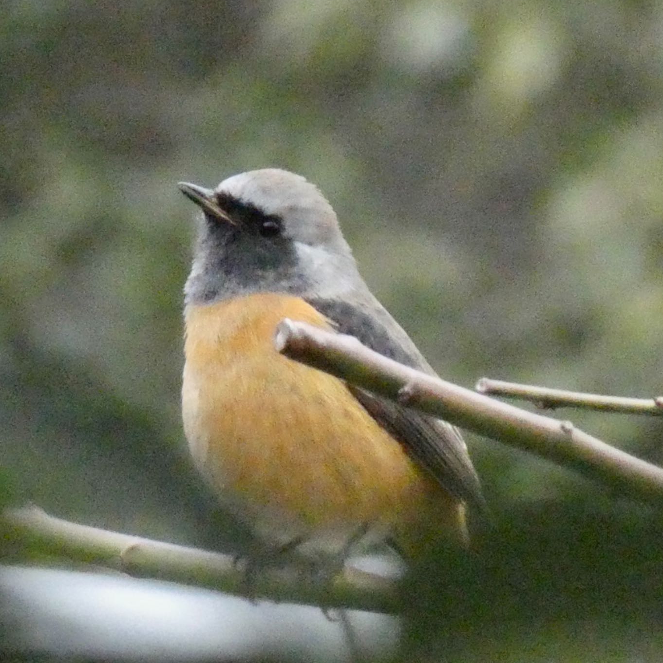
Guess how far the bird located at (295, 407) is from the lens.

I'd estimate 457 millimeters.

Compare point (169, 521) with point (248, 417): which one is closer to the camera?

Point (169, 521), by the look of it.

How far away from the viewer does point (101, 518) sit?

217 millimeters or so.

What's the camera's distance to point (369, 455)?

Roughly 459 millimeters.

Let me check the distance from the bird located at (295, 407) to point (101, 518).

Best guess: 241 millimeters.

